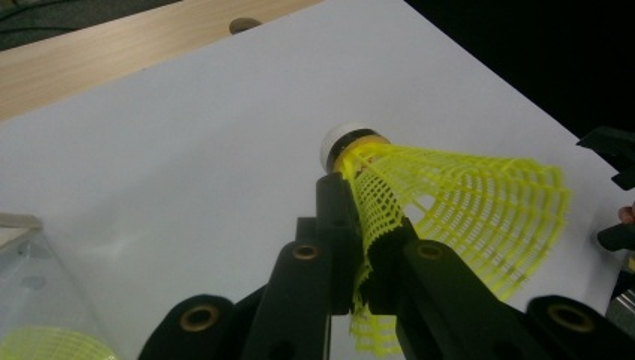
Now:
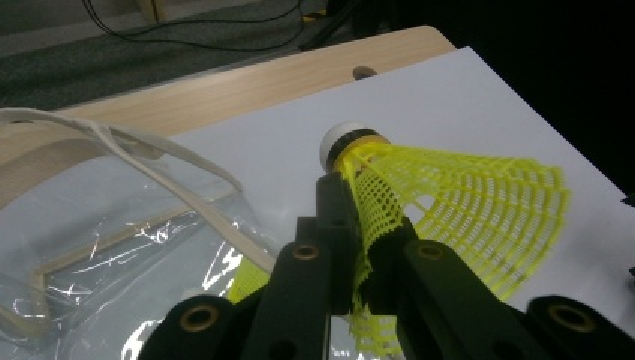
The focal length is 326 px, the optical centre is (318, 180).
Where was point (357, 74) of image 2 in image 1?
[234, 29]
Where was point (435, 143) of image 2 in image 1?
[344, 105]
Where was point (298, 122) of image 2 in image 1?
[142, 104]
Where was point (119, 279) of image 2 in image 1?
out of view
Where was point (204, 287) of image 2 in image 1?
out of view
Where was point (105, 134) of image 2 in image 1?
out of view
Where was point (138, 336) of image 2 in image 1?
out of view
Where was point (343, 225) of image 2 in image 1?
on the gripper
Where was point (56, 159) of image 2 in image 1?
out of view
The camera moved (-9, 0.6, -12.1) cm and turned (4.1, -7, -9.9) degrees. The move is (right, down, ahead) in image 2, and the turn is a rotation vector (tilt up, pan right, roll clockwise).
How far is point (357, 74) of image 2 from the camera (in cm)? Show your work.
Same point in image 1: (234, 29)
Lens distortion: small
Corrected for the turn = (234, 29) rotated by (-4.1, 7, 9.9) degrees = (301, 51)
Disparity in x = 301 - 357 = -56 px
Pixels from centre = 301 - 318 = -17 px
Depth = (focal length * move right - pixels from centre * move ahead) / disparity = (326 * (-9) - (-17) * (-12.1)) / (-56) = (-2934 - 205.7) / (-56) = -3139.7 / (-56) = 56.1 cm
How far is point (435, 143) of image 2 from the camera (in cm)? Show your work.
Same point in image 1: (344, 105)
Lens distortion: small
Corrected for the turn = (344, 105) rotated by (-4.1, 7, 9.9) degrees = (395, 137)
Disparity in x = 395 - 435 = -40 px
Pixels from centre = 395 - 318 = 77 px
Depth = (focal length * move right - pixels from centre * move ahead) / disparity = (326 * (-9) - 77 * (-12.1)) / (-40) = (-2934 - (-931.7)) / (-40) = -2002.3 / (-40) = 50.1 cm
